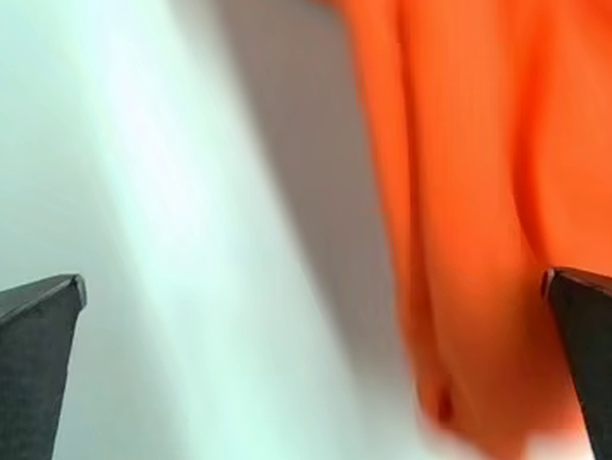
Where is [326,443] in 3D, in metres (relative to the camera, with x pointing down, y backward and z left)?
(0.045, -0.143, -0.004)

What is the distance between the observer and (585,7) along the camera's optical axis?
12.4 centimetres

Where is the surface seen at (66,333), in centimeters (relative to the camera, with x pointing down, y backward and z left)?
(1.5, -9.5, 3.4)

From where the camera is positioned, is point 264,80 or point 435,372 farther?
point 264,80

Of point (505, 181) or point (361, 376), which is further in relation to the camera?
point (361, 376)

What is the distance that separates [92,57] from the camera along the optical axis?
5.94 inches

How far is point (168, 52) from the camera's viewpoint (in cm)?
15.4

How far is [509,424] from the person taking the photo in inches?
3.91

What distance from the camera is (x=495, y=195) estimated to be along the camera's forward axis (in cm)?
10.2

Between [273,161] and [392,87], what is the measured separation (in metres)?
0.053

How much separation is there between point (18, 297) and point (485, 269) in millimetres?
65

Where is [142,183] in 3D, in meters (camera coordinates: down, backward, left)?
(-0.010, -0.148, 0.036)

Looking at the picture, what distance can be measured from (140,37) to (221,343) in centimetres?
7.2

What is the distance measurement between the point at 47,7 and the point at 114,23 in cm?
1.5

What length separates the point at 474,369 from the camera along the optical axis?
99mm

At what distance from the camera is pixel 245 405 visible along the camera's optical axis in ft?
0.462

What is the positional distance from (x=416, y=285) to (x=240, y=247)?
54mm

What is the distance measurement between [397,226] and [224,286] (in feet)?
0.176

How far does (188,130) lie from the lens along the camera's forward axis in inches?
5.99

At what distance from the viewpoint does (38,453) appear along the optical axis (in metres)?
0.085
